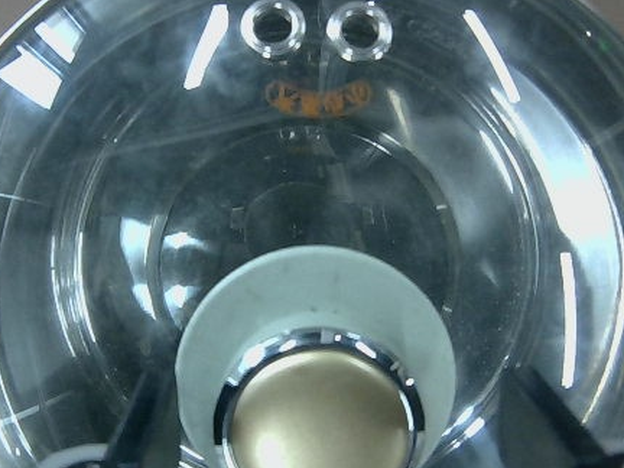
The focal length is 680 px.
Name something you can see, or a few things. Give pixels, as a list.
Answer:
- orange sticker [321,96]

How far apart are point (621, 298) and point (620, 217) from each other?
26 mm

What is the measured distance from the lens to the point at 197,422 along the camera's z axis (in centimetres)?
16.5

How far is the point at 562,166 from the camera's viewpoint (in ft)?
0.686

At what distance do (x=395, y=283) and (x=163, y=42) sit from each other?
96 mm

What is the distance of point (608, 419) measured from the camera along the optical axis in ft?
0.722

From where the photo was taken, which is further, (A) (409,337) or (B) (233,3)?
(B) (233,3)

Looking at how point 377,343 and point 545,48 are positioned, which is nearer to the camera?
point 377,343

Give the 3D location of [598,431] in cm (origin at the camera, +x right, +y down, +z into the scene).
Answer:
(9.3, 6.4, 22.3)

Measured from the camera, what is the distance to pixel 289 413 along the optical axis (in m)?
0.140

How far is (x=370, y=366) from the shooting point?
0.458 feet

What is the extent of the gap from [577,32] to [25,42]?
0.145 metres

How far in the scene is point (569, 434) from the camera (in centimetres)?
12.1

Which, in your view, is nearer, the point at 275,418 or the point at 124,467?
the point at 124,467

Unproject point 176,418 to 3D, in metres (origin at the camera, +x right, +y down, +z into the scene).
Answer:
(-0.032, 0.044, 0.160)

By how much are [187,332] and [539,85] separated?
0.400 feet

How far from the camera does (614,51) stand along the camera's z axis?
18.2cm

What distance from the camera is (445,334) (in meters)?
0.171
